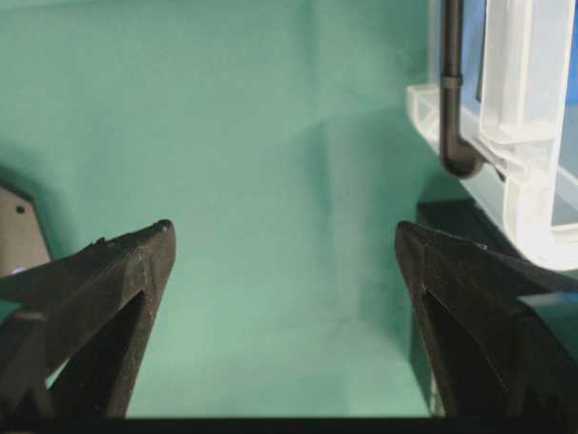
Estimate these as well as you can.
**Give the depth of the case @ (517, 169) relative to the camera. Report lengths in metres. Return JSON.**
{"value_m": 0.231}

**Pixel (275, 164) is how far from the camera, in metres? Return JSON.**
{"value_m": 0.390}

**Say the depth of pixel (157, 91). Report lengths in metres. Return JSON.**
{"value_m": 0.360}

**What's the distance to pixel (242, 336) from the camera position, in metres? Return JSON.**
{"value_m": 0.449}

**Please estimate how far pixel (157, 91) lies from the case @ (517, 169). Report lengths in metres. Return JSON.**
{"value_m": 0.218}

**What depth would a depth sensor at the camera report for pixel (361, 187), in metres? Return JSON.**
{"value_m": 0.406}

